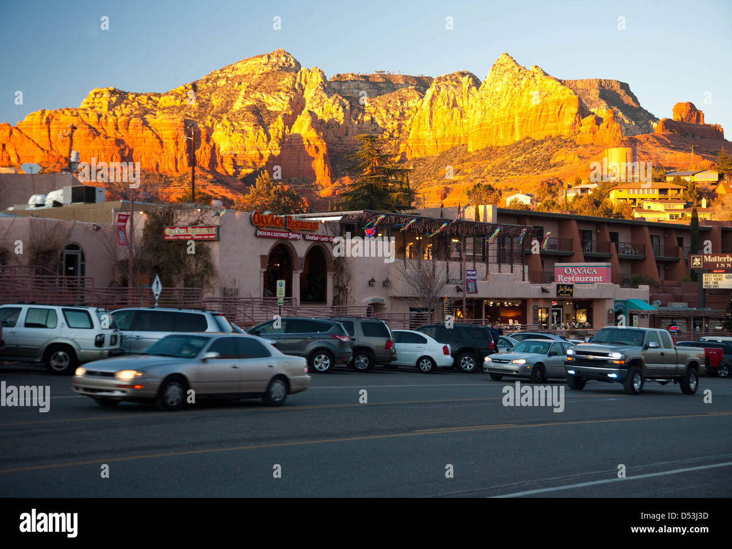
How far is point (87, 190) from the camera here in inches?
1921

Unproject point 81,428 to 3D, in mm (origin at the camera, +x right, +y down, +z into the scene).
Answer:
(-4136, 2243, 11497)

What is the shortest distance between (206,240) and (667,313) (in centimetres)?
4204

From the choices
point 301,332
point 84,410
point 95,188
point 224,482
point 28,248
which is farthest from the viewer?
point 95,188

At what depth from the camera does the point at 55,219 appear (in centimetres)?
4146

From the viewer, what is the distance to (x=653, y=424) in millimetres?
14905

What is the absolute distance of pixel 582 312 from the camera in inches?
2492

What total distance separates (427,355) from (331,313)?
52.5 ft

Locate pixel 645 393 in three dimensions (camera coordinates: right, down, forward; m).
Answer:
(8.07, 3.45, 22.90)

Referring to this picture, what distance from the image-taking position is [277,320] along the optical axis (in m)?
24.2

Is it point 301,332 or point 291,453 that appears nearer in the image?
point 291,453

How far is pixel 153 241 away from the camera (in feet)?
132

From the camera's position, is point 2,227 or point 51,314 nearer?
point 51,314

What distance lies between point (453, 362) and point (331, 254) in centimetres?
1680

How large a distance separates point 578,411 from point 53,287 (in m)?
24.0

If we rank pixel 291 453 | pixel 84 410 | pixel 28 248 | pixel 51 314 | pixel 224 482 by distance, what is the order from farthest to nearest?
pixel 28 248, pixel 51 314, pixel 84 410, pixel 291 453, pixel 224 482

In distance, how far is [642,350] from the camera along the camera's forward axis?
71.3 ft

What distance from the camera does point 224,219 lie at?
1535 inches

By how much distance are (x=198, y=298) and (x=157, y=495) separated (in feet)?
101

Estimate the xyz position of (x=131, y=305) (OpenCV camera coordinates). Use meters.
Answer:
(-10.19, 1.36, 34.29)

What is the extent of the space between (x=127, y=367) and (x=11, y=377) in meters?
6.87

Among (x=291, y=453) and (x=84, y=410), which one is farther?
(x=84, y=410)

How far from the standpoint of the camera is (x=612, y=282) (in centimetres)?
7218
